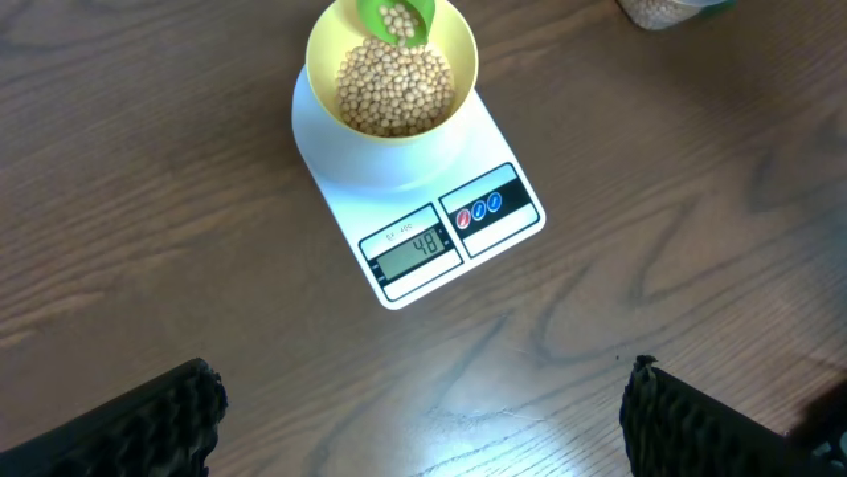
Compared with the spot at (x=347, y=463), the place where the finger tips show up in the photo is higher.
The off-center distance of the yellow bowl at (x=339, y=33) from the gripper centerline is 6.5 centimeters left.
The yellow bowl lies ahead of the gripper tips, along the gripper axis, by 28.3 centimeters.
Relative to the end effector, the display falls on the left.
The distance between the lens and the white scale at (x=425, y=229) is 34.2 centimeters.
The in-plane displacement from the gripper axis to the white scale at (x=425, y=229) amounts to 0.1 centimeters left and 7.2 centimeters down.
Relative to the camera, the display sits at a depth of 34.0 centimeters.
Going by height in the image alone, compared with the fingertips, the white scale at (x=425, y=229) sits higher.
